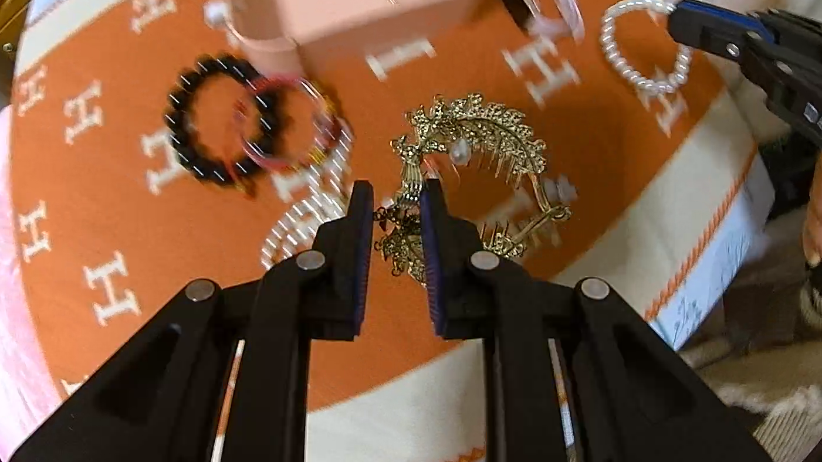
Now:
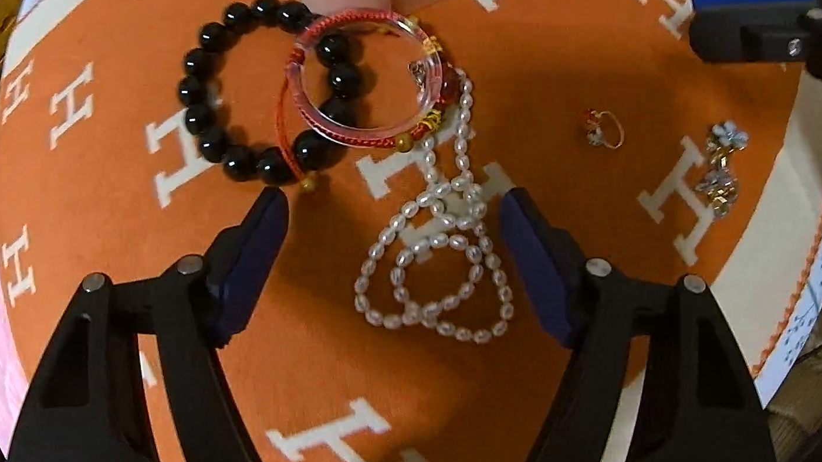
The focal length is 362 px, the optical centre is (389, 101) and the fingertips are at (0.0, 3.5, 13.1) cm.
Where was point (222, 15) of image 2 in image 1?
[195, 63]
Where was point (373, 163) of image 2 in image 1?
[282, 178]
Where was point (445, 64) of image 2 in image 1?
[335, 120]
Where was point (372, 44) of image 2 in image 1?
[291, 97]
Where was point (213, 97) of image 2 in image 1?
[187, 123]
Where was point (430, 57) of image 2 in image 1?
[326, 115]
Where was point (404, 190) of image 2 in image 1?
[298, 197]
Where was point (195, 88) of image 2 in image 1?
[176, 116]
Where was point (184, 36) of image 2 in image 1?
[168, 72]
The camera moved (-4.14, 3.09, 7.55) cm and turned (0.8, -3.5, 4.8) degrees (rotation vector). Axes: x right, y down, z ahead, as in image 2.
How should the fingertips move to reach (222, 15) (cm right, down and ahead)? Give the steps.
Same point in image 1: (195, 63)
Lens distortion: too large to triangulate
Estimated depth ≈ 16.3 cm
Right of the camera ≈ -8.4 cm
Down from the camera ≈ -4.3 cm
From the fingertips = (right, down, depth) − fingertips = (-8.4, -4.3, 16.3) − (0.0, 3.5, 13.1) = (-8.4, -7.8, 3.2) cm
Between the fingers? no
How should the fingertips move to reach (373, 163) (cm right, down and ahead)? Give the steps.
Same point in image 1: (282, 178)
Lens distortion: too large to triangulate
Estimated depth ≈ 13.6 cm
Right of the camera = (x − centre x) × depth / focal length = (373 − 389) × 13.6 / 362 = -0.6 cm
Down from the camera = (y − centre y) × depth / focal length = (163 − 101) × 13.6 / 362 = 2.3 cm
From the fingertips = (right, down, depth) − fingertips = (-0.6, 2.3, 13.6) − (0.0, 3.5, 13.1) = (-0.6, -1.2, 0.5) cm
Between the fingers? maybe
